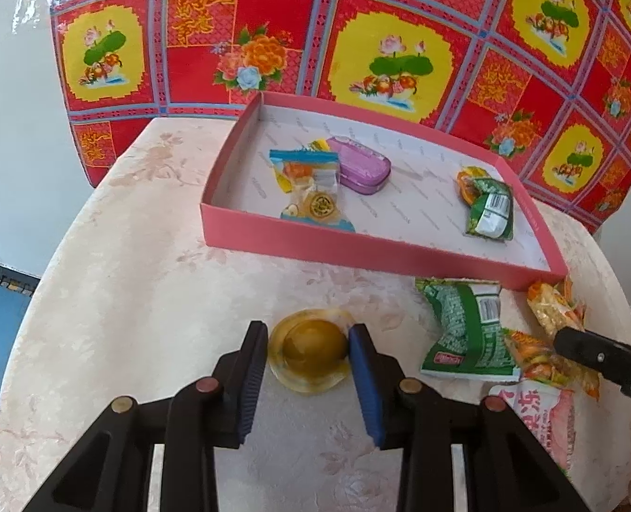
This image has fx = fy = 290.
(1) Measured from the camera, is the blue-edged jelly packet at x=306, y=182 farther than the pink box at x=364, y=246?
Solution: yep
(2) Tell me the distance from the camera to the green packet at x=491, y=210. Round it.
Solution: 8 inches
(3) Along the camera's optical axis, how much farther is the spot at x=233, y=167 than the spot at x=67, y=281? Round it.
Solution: 3 inches
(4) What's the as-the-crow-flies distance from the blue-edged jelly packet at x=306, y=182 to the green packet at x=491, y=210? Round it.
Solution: 6 inches
